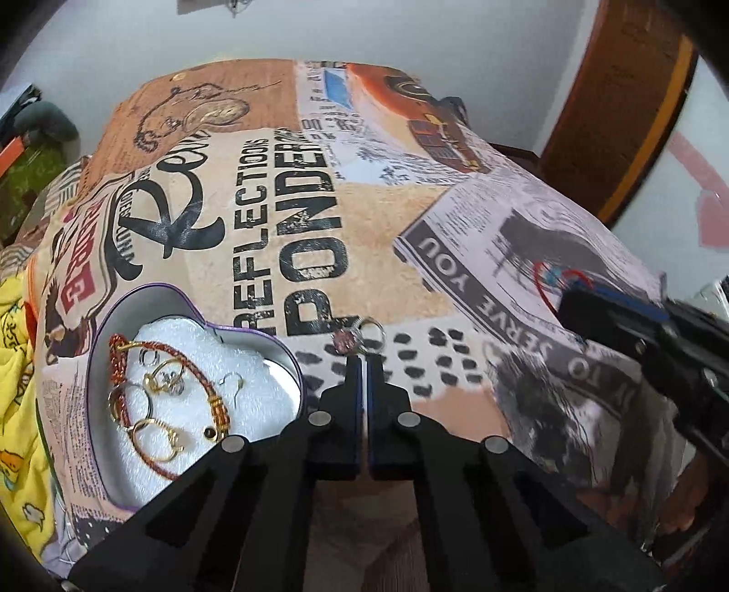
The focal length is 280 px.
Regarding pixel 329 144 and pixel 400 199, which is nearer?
pixel 400 199

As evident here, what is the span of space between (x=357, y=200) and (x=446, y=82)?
5.067 feet

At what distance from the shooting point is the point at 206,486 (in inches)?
1.93

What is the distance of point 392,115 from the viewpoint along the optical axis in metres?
0.46

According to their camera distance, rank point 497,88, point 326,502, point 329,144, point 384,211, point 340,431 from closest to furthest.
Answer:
point 340,431 → point 326,502 → point 384,211 → point 329,144 → point 497,88

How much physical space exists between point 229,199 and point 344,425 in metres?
0.17

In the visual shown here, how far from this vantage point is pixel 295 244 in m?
0.17

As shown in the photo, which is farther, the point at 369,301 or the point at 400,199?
the point at 400,199

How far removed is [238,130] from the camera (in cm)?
34.5

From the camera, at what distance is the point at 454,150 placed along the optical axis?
0.41 metres

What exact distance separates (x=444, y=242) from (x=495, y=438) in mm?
153

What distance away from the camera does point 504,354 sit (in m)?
0.16

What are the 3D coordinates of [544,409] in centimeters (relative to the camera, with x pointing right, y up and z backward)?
(11.4, -7.4, -14.1)

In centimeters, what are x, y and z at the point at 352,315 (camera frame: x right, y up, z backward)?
(-0.7, -1.3, -15.8)

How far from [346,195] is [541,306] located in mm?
169

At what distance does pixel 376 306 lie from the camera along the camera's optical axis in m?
0.16

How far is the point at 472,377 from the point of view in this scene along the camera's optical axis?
5.92 inches
